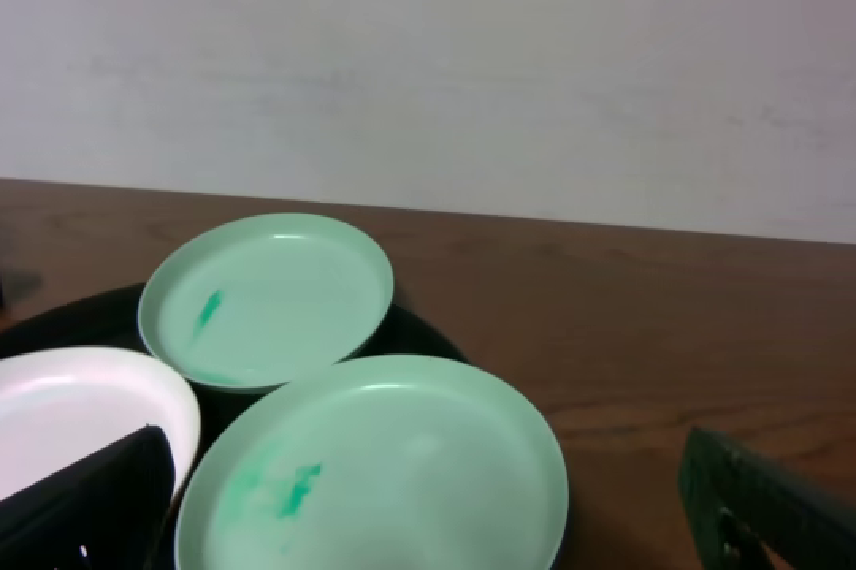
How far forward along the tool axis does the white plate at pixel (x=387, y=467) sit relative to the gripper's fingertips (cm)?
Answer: 14.1
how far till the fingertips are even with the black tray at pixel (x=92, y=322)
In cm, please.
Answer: 26.0
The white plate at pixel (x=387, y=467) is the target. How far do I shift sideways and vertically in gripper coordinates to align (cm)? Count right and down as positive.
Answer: (-1.7, 13.7)
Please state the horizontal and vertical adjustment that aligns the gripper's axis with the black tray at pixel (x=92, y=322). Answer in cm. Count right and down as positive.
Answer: (-24.3, 11.3)
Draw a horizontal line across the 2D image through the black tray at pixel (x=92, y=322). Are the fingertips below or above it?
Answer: below
